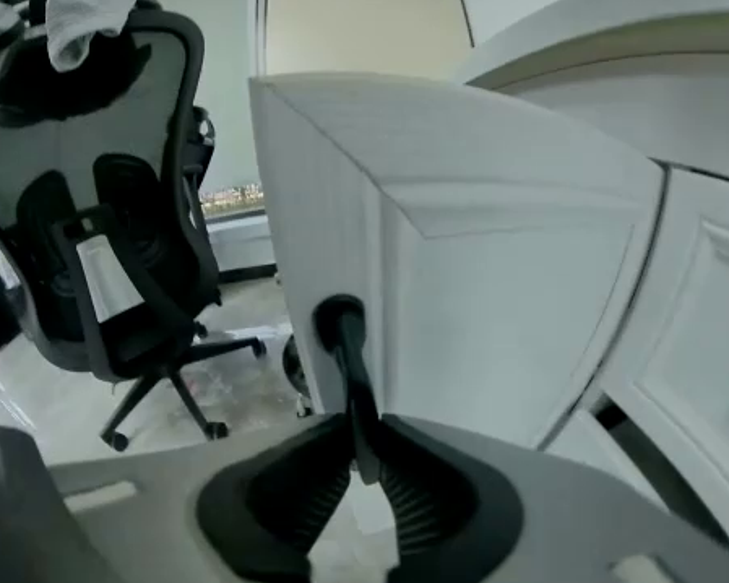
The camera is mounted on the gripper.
<question>In this image, which is closer: the spot at pixel x=247, y=332 or the spot at pixel x=226, y=260?</question>
<answer>The spot at pixel x=247, y=332.</answer>
<question>Tell me the distance between the camera and the spot at pixel x=232, y=310. Report lengths in centimeters. No need to be exact. Spell it out.</question>
<answer>One hundred thirty-five centimetres.</answer>
<question>camera to the spot at pixel x=221, y=246 longer than camera to the spot at pixel x=231, y=129?</question>
<answer>Yes.</answer>
